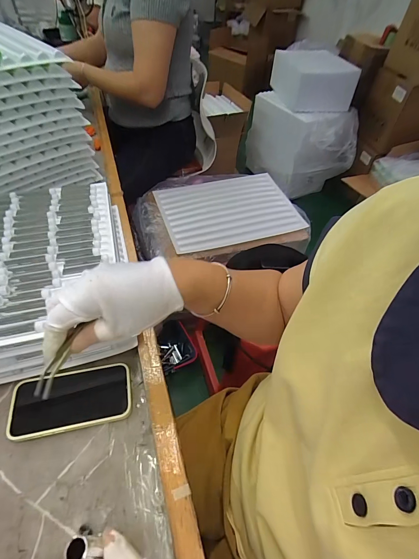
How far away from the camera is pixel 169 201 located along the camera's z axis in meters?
1.025

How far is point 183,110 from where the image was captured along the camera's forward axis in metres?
1.015

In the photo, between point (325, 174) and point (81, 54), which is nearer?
point (81, 54)

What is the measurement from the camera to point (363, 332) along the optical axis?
21.2cm

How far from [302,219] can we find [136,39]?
710 mm

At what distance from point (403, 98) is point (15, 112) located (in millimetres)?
1763

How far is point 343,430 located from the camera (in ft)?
0.704

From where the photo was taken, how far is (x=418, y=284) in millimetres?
183

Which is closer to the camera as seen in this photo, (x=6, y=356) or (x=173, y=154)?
(x=6, y=356)

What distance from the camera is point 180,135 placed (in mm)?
1084

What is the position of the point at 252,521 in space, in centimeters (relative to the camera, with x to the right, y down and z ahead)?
(5.1, 28.5, 34.7)

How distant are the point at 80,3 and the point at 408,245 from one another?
5.109ft

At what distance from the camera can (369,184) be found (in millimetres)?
1569

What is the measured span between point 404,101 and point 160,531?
1.917m

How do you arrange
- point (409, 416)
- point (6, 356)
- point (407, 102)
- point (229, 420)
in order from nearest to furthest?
1. point (409, 416)
2. point (6, 356)
3. point (229, 420)
4. point (407, 102)

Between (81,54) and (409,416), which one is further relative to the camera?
(81,54)

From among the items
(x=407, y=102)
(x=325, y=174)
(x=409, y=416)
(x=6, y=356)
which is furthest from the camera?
(x=325, y=174)

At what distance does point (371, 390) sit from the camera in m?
0.199

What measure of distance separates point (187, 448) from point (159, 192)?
839 mm

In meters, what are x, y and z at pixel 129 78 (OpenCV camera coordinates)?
(-0.234, -0.589, 0.865)

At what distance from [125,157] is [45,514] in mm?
1067

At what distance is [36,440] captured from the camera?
37.1 cm

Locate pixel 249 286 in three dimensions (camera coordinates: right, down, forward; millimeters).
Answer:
(47, 8, 343)
